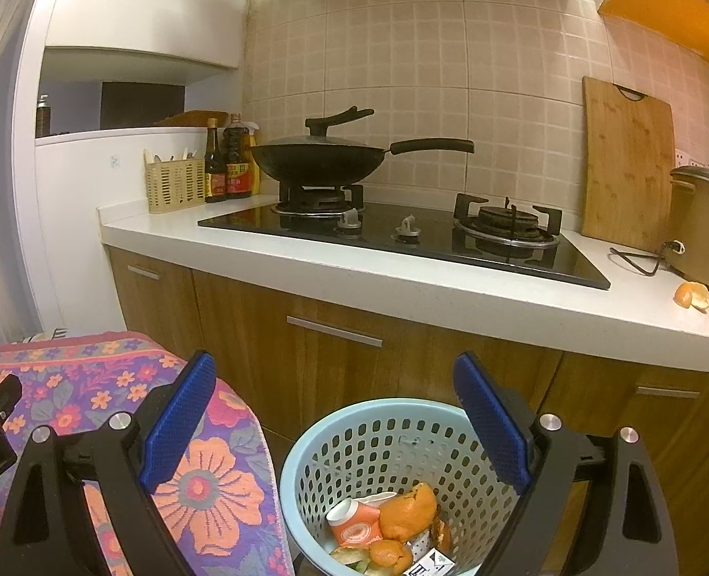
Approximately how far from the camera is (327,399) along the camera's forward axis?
494 millimetres

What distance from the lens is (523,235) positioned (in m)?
0.511

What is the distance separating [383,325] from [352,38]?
894 millimetres

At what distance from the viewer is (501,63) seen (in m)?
0.644

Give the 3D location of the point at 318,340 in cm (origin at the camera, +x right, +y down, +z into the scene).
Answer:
(-5.2, 7.6, 45.5)

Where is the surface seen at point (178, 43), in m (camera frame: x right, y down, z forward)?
(-0.540, -0.760, 0.660)

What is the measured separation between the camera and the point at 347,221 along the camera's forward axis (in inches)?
19.43

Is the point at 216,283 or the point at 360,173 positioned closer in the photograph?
the point at 216,283

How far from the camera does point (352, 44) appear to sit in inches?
30.58

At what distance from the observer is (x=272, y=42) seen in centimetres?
86.1

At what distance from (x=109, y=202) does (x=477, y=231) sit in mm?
885

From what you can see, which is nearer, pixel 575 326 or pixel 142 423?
pixel 142 423

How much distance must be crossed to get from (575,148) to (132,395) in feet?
3.443

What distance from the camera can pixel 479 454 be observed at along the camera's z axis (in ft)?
1.156

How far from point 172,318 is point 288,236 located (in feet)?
1.122

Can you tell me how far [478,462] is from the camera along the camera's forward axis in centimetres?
35.2

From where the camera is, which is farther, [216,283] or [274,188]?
[274,188]

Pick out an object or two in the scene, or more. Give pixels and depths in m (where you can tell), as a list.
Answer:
- gas hob (405, 241): 0.463 m
- crumpled orange paper cup (351, 526): 0.362 m
- utensil basket (175, 183): 0.753 m
- black wok (317, 157): 0.572 m
- floral cloth (204, 493): 0.192 m
- cutting board (628, 163)
